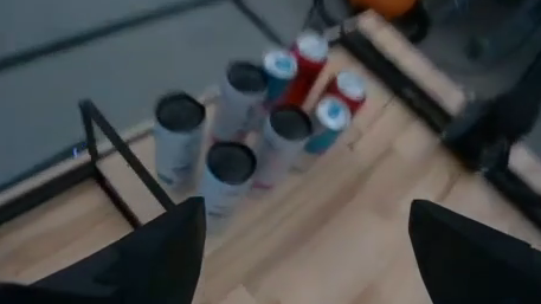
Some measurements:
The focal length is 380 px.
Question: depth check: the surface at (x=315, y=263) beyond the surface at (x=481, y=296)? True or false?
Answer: true

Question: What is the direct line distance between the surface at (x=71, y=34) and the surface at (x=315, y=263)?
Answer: 162.8cm

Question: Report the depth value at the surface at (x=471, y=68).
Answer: It's 244.1cm away.

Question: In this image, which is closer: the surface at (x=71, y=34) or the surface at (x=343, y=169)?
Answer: Pretty sure it's the surface at (x=343, y=169).

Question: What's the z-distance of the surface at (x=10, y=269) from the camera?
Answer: It's roughly 46.7cm from the lens.

